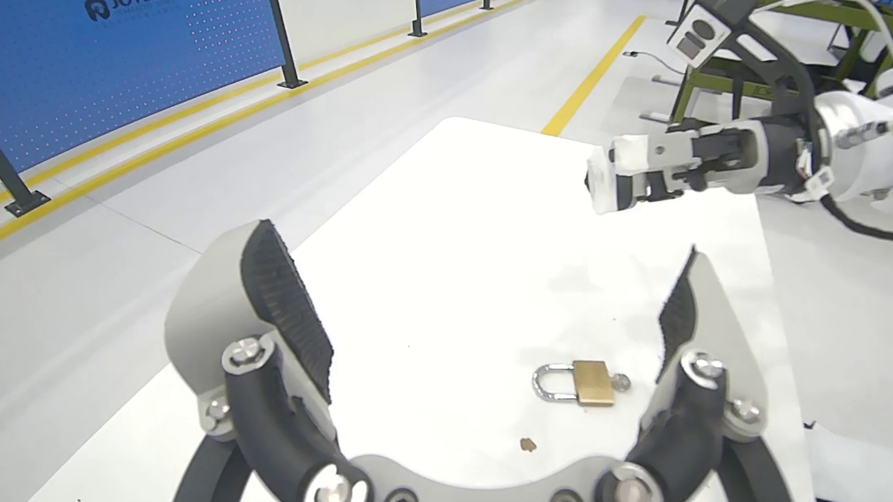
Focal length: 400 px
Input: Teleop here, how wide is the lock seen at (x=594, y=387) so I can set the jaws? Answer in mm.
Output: About 41 mm.
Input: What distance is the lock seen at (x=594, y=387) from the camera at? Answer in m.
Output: About 0.378 m.
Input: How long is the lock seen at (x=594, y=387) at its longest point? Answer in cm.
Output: About 9.8 cm.
